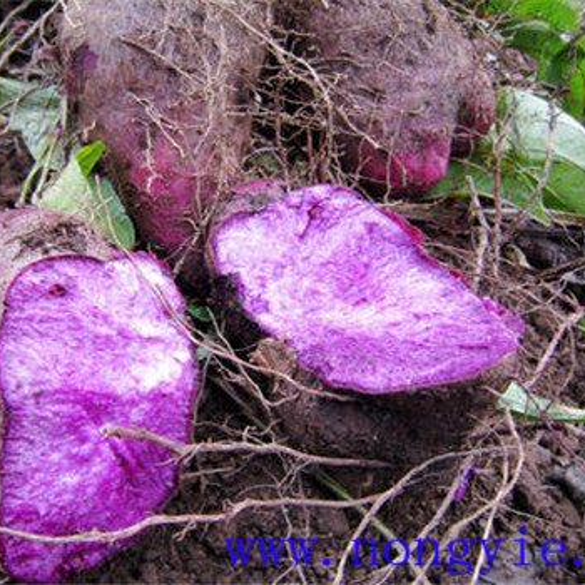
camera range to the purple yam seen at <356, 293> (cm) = 48.8
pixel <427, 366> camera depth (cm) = 44.9
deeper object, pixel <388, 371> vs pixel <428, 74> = pixel <428, 74>
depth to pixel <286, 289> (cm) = 49.1
